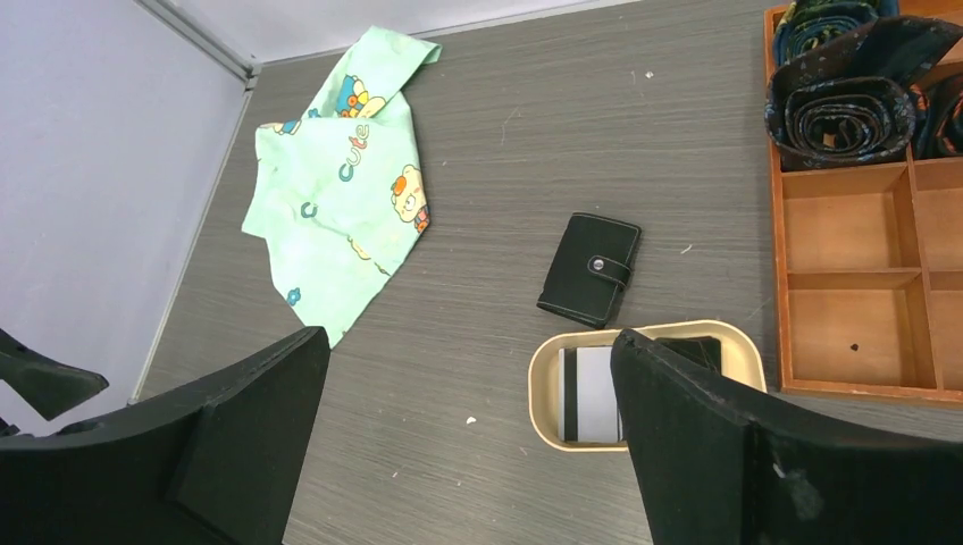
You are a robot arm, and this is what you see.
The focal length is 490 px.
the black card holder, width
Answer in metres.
0.077 metres.
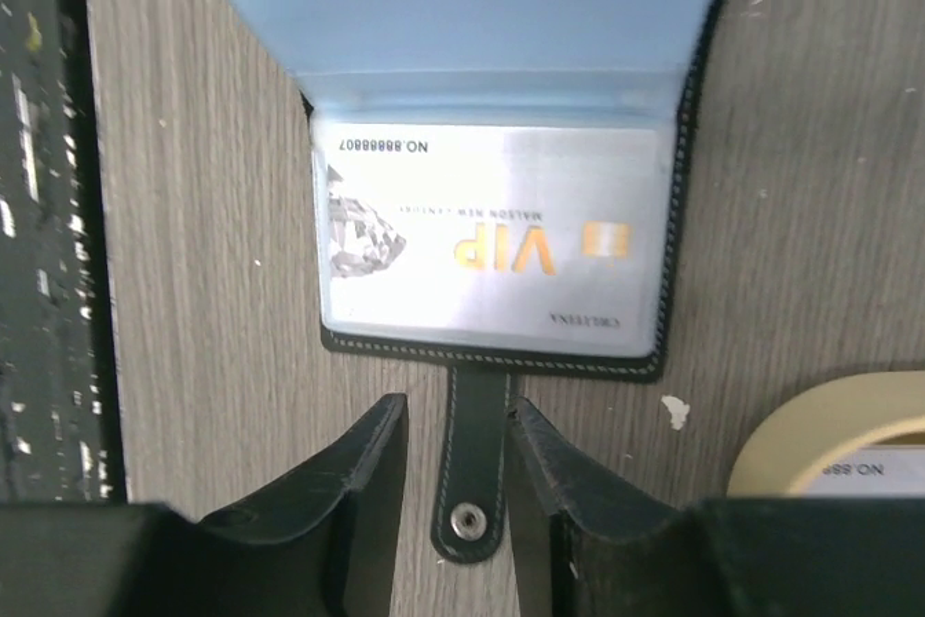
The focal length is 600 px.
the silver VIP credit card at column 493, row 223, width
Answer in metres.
0.055 metres.
